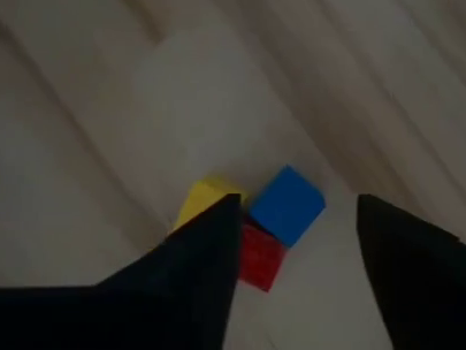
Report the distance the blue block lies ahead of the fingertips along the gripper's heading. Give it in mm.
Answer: ~75 mm.
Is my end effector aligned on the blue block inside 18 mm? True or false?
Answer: False.
